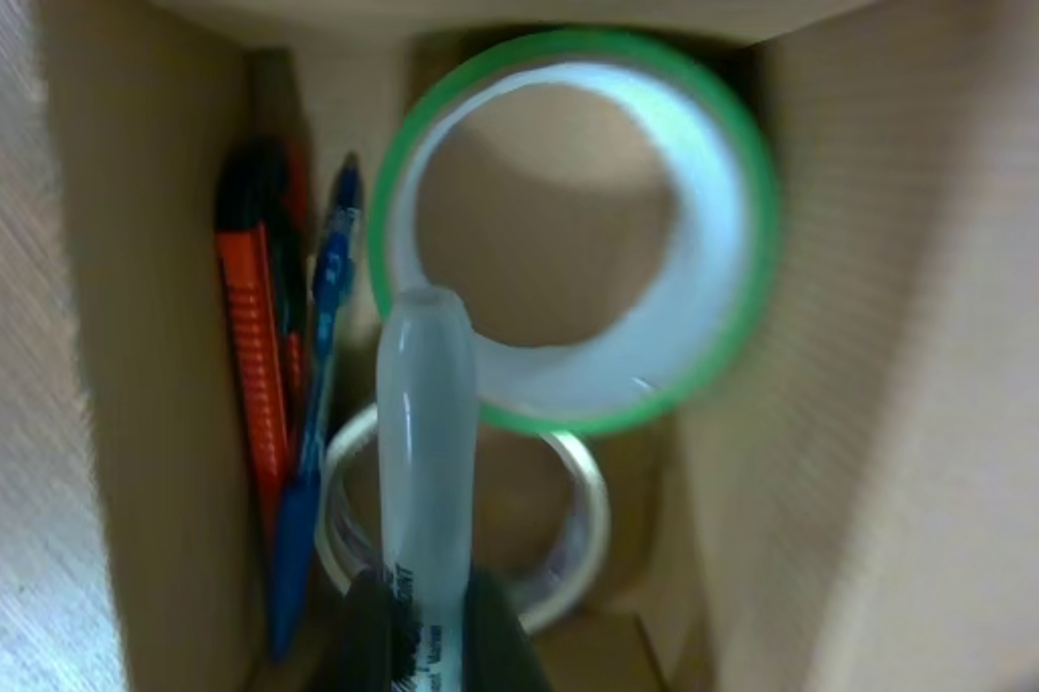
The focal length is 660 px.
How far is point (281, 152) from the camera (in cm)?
18.3
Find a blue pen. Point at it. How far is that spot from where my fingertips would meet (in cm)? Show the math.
Where the fingertips would meet: at (428, 601), depth: about 9.5 cm
Blue pen: at (335, 269), depth: about 19.8 cm
Ahead = object depth - fingertip depth = 19.8 - 9.5 = 10.3 cm
Right of the fingertips: about -2.8 cm
Down from the fingertips: about -6.2 cm
Distance = sqrt(ahead^2 + right^2 + down^2) = sqrt(10.3^2 + (-2.8)^2 + (-6.2)^2) = 12.3 cm
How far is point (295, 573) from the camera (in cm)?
20.9
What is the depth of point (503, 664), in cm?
6.5
